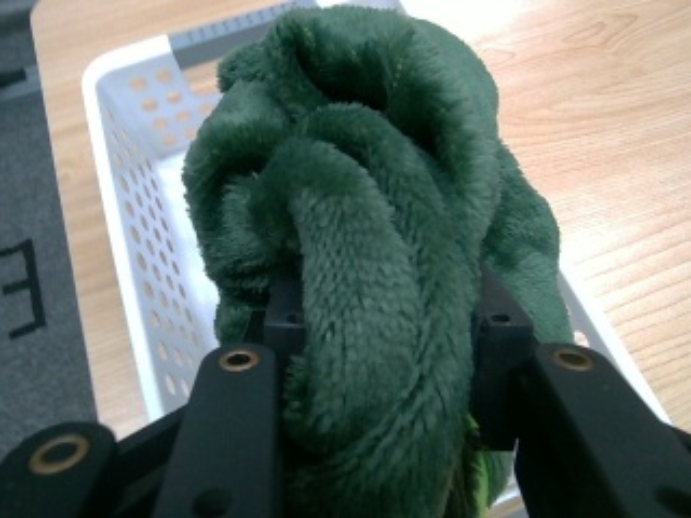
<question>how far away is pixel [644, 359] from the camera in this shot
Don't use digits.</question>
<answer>Twenty-five centimetres</answer>
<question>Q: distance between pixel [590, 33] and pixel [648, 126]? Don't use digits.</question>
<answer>Eight centimetres</answer>
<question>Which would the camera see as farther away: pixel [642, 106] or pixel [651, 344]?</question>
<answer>Pixel [642, 106]</answer>
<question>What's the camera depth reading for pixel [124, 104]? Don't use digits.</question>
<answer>Twenty-four centimetres</answer>
